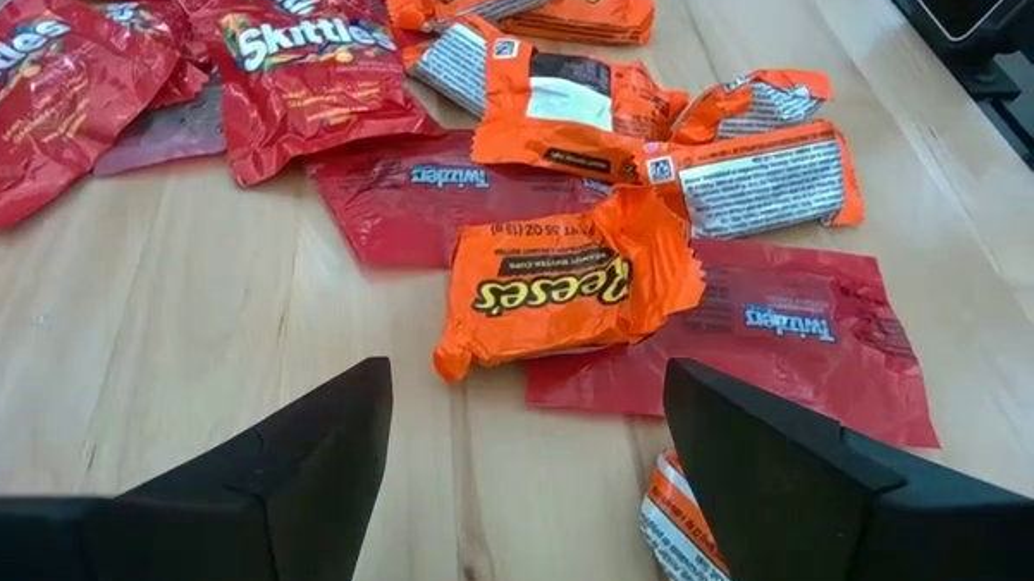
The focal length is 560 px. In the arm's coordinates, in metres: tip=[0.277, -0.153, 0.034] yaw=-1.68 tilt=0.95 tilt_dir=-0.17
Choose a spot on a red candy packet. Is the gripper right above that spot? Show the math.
Red candy packet: pixel (405, 188)
Where the gripper would land: (514, 453)
Gap right in the image ~ -0.034 m
Gap up in the image ~ 0.083 m
Image right, in the arm's axes = (cos(yaw), sin(yaw)) = (cos(-1.68), sin(-1.68)) = (-0.109, -0.994)
Image up, in the arm's axes = (-sin(yaw), cos(yaw)) = (0.994, -0.109)
Move = gap right * image right + gap up * image up = -0.034 * (-0.109, -0.994) + 0.083 * (0.994, -0.109) = (0.086, 0.025) m
Goal = tip + move = (0.277, -0.153) + (0.086, 0.025) = (0.363, -0.128) m
Length of the move = sqrt(0.086**2 + 0.025**2) = 0.090 m
Lined up (within 0.02 m)? 0.090 >= 0.02, so no
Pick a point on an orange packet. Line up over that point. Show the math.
Orange packet: pixel (570, 282)
Where the gripper would land: (514, 453)
Gap right in the image ~ 0.015 m
Gap up in the image ~ 0.043 m
Image right, in the arm's axes = (cos(yaw), sin(yaw)) = (cos(-1.68), sin(-1.68)) = (-0.109, -0.994)
Image up, in the arm's axes = (-sin(yaw), cos(yaw)) = (0.994, -0.109)
Move = gap right * image right + gap up * image up = 0.015 * (-0.109, -0.994) + 0.043 * (0.994, -0.109) = (0.041, -0.020) m
Goal = tip + move = (0.277, -0.153) + (0.041, -0.020) = (0.318, -0.173) m
Length of the move = sqrt(0.041**2 + (-0.020)**2) = 0.046 m
Lined up already (within 0.02 m)? 0.046 >= 0.02, so no
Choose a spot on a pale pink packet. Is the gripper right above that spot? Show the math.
Pale pink packet: pixel (176, 133)
Where the gripper would land: (514, 453)
Gap right in the image ~ -0.116 m
Gap up in the image ~ 0.107 m
Image right, in the arm's axes = (cos(yaw), sin(yaw)) = (cos(-1.68), sin(-1.68)) = (-0.109, -0.994)
Image up, in the arm's axes = (-sin(yaw), cos(yaw)) = (0.994, -0.109)
Move = gap right * image right + gap up * image up = -0.116 * (-0.109, -0.994) + 0.107 * (0.994, -0.109) = (0.119, 0.104) m
Goal = tip + move = (0.277, -0.153) + (0.119, 0.104) = (0.396, -0.049) m
Length of the move = sqrt(0.119**2 + 0.104**2) = 0.158 m
Lined up (within 0.02 m)? 0.158 >= 0.02, so no
